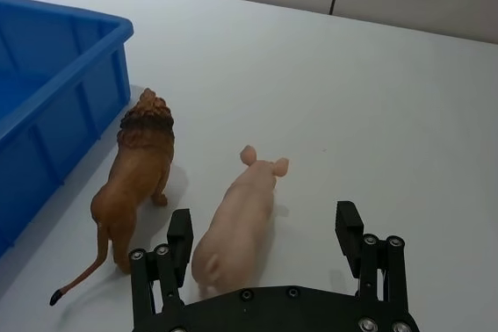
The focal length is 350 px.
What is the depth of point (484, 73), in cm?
41.9
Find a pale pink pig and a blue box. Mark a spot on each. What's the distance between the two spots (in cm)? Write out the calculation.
Pale pink pig: at (225, 256), depth ≈ 17.9 cm
Blue box: at (38, 130), depth ≈ 19.9 cm
Offset in the image plane ≈ 12.8 cm
Depth offset = 19.9 - 17.9 = 2.0 cm
Total distance = √(offset in the image plane² + depth offset²) = √(12.8² + 2.0²) = 13.0 cm
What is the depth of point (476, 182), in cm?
28.1
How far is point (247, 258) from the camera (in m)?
0.181
